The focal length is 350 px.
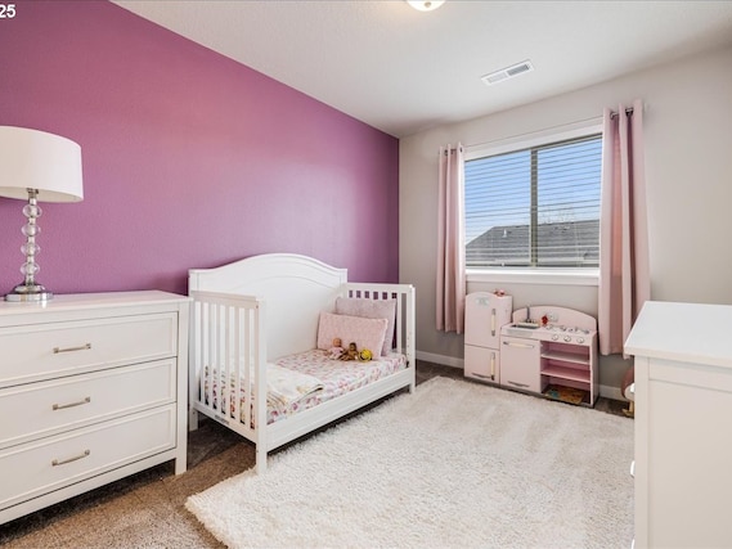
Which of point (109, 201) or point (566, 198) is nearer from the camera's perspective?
point (109, 201)

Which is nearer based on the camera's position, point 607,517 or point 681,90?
point 607,517

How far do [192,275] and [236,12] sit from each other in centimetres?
153

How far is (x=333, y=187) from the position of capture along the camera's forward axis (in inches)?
129

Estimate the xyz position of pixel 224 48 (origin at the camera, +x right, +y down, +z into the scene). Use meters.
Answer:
(-0.93, -1.50, 2.34)

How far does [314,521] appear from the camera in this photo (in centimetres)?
139

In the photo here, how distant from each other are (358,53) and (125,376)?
2.32 meters

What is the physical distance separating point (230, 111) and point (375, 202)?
5.52ft

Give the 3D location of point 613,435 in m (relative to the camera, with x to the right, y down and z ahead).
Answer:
(1.46, 0.95, 2.08)

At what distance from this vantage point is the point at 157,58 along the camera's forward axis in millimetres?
2110

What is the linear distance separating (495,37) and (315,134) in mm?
1550

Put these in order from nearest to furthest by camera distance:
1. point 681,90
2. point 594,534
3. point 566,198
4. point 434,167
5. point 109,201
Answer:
point 594,534, point 109,201, point 681,90, point 566,198, point 434,167

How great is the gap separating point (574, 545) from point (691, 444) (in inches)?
35.3

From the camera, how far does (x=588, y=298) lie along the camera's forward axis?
9.18 feet

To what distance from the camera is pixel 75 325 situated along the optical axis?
4.59ft

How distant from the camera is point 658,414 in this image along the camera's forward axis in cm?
70

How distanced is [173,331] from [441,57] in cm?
236

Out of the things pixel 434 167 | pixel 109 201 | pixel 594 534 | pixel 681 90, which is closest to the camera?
pixel 594 534

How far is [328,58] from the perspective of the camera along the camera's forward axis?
2.44m

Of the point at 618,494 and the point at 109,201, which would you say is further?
the point at 109,201

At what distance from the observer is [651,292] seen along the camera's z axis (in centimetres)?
254

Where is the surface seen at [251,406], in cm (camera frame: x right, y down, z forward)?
(-57, 66, 177)

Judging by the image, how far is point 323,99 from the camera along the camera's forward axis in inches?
121
